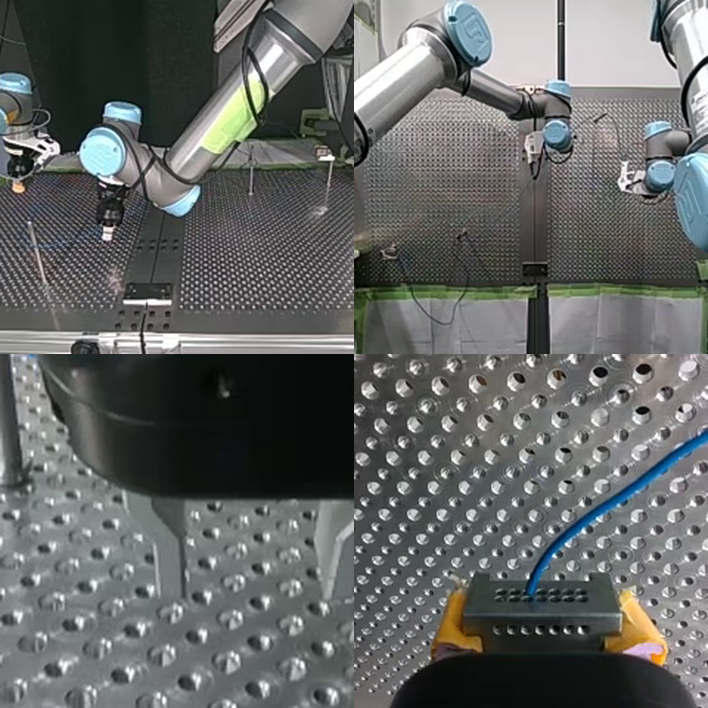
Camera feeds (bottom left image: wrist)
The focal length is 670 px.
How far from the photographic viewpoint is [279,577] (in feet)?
0.80

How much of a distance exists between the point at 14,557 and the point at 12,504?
38 millimetres

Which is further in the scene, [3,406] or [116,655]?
[3,406]

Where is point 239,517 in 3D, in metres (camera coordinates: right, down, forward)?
(0.026, -0.005, 0.277)

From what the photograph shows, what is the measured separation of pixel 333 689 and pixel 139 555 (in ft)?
0.29

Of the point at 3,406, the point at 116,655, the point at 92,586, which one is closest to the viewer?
the point at 116,655

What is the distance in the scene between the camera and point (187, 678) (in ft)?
0.66

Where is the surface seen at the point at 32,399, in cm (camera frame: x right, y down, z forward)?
(-7.8, -7.0, 37.0)

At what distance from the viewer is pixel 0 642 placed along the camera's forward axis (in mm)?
212

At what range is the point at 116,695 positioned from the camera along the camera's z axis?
0.19 meters

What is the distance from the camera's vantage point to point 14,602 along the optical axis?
0.23 metres

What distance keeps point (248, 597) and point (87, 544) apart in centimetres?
6.6

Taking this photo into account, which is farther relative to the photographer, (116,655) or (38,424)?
(38,424)

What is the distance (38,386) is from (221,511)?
16.0 cm

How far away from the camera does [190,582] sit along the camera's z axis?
24.0cm

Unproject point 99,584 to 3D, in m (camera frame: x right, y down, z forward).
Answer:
(-0.027, 0.019, 0.238)

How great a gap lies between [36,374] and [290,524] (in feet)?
0.65

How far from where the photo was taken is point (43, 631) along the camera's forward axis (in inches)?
8.51

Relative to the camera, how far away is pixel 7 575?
0.787 feet

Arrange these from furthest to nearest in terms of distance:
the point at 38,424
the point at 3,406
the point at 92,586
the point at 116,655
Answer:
the point at 38,424
the point at 3,406
the point at 92,586
the point at 116,655

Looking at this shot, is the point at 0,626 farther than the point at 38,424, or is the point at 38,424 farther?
the point at 38,424

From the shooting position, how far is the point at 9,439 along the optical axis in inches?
11.17

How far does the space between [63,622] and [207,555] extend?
6.2 cm
